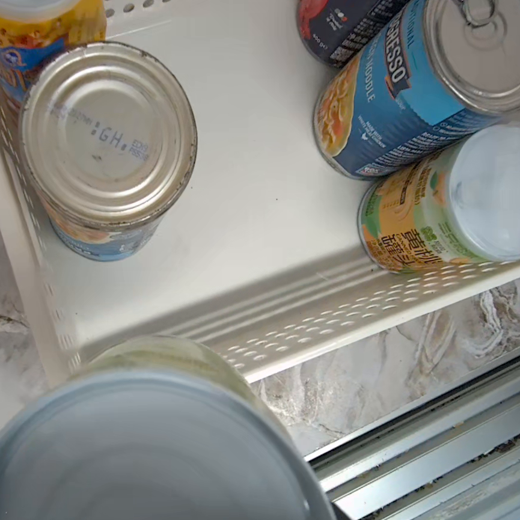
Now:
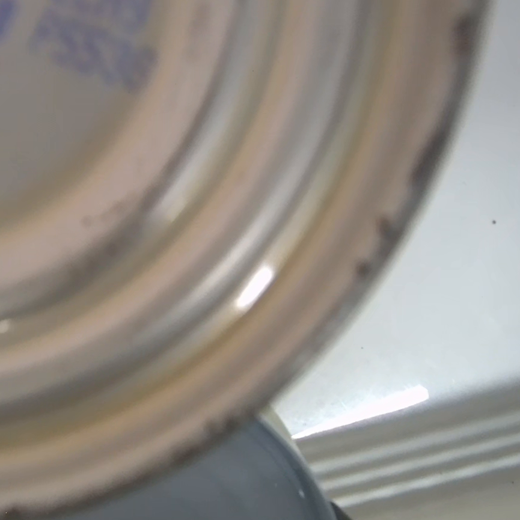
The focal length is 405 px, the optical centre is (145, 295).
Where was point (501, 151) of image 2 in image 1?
[273, 170]
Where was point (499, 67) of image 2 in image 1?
[268, 137]
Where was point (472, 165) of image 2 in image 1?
[263, 176]
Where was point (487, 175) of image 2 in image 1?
[269, 180]
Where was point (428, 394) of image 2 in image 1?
[259, 276]
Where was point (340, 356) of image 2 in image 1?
[219, 261]
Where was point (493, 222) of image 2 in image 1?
[275, 199]
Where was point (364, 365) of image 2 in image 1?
[230, 265]
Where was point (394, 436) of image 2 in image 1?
[247, 297]
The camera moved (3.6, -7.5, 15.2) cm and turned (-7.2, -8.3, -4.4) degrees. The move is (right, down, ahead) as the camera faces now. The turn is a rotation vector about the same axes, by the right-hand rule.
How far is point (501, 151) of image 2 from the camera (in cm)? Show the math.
In image 1: (273, 170)
Lens distortion: small, but non-square pixels can throw off triangulation
Depth by eye ≈ 13.1 cm
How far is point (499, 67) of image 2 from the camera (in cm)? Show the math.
In image 1: (268, 137)
Lens distortion: small, but non-square pixels can throw off triangulation
Depth by eye ≈ 12.9 cm
